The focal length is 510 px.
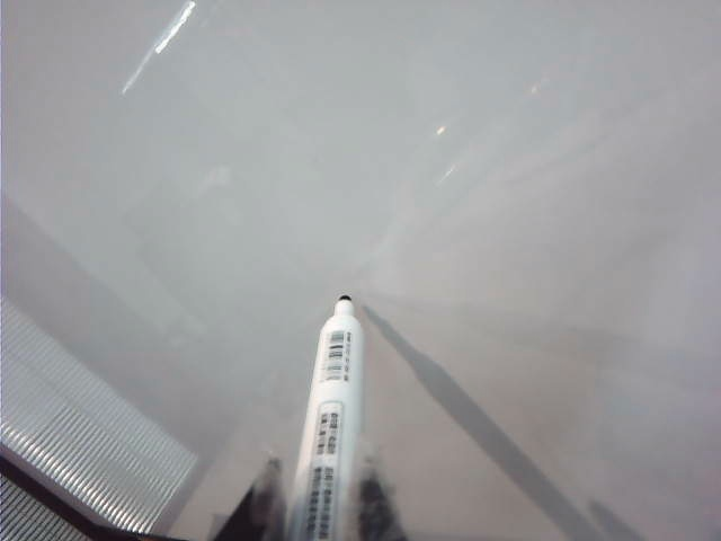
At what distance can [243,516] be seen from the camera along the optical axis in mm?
83

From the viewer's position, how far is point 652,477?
0.20 meters

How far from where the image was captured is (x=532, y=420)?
204mm

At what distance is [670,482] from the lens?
19.4 centimetres

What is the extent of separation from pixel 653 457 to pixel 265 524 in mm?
164

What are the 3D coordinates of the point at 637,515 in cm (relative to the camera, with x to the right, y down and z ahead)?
(11.1, 10.2, 21.2)

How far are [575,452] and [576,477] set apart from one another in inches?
0.60

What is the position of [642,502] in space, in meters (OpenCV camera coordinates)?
(0.111, 0.093, 0.206)

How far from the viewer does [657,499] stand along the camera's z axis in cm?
20.2

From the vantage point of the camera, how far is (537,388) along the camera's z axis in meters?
0.19

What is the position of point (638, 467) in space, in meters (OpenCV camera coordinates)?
(0.103, 0.075, 0.196)

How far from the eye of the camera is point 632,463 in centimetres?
19.5

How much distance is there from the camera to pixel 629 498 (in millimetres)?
208

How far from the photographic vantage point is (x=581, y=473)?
0.21 m
